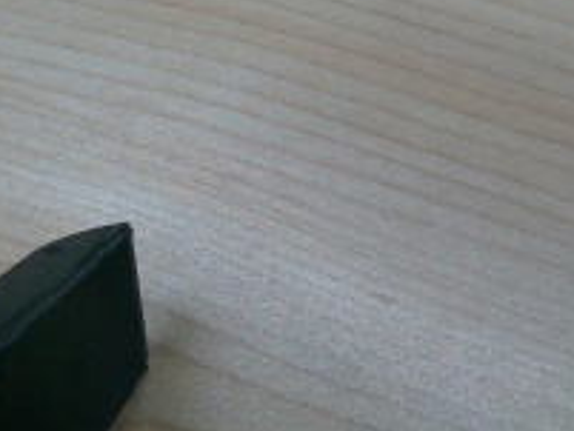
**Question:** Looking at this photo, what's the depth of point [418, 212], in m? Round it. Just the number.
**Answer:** 0.11

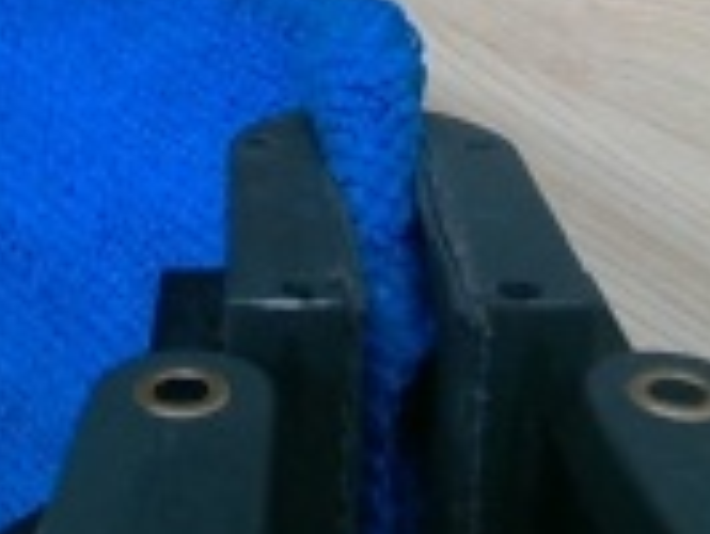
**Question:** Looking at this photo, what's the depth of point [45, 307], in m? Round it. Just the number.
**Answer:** 0.11

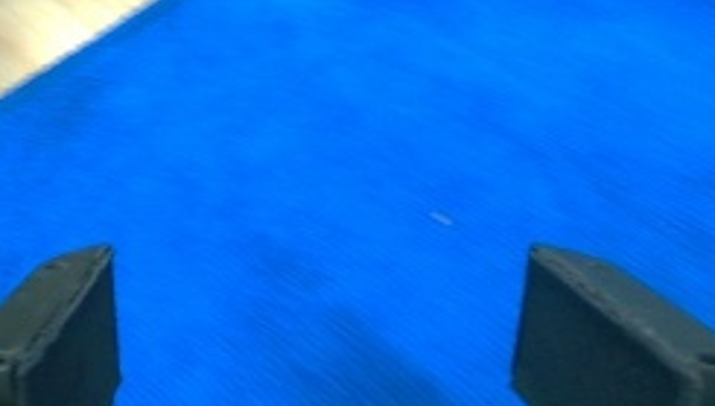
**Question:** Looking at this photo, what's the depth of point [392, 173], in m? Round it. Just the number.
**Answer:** 0.18

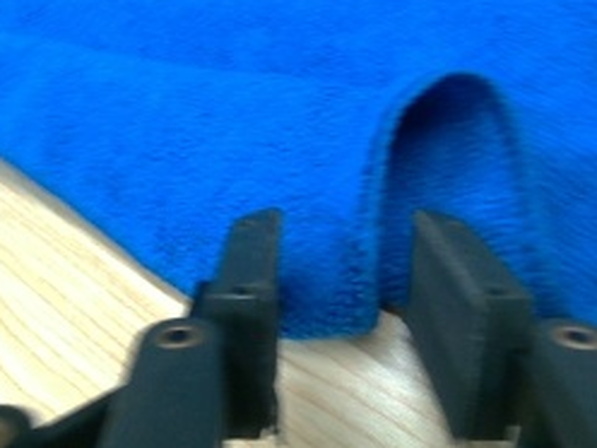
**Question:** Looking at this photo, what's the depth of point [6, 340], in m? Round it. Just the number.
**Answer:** 0.14

